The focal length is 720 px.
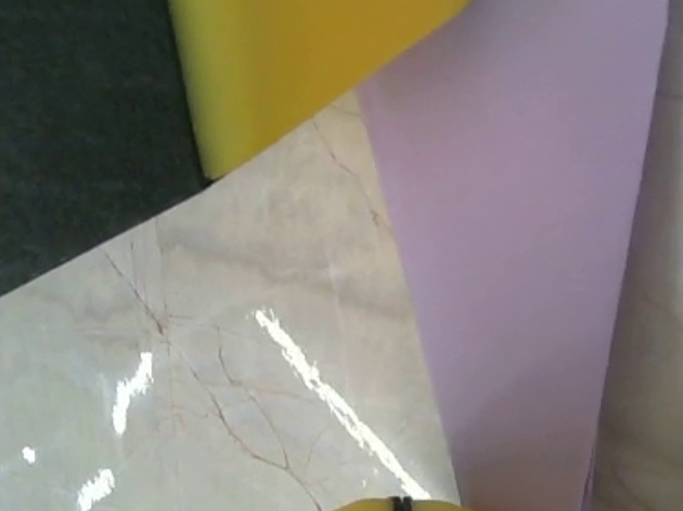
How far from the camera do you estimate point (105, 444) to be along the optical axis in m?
0.171

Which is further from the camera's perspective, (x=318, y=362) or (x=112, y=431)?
(x=112, y=431)

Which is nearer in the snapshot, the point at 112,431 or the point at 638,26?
the point at 638,26

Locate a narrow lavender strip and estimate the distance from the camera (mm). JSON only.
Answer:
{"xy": [550, 196], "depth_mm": 82}

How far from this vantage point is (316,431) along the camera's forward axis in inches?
4.64

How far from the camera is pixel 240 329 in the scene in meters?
0.127

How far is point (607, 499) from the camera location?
0.083m

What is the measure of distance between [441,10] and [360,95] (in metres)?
0.026

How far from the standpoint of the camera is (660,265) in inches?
2.92

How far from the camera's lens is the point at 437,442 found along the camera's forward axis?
0.100 m

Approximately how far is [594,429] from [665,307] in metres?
0.018

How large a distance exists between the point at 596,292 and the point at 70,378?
0.453 feet

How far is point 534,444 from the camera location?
0.292 feet

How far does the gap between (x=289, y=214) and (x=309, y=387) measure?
0.028 m

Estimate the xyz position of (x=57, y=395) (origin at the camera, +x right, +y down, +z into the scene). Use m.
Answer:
(-0.071, 0.035, 0.184)

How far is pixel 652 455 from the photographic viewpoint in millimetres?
78

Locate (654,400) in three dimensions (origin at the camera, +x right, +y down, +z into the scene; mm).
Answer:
(35, 16, 77)

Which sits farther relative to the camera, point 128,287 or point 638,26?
point 128,287
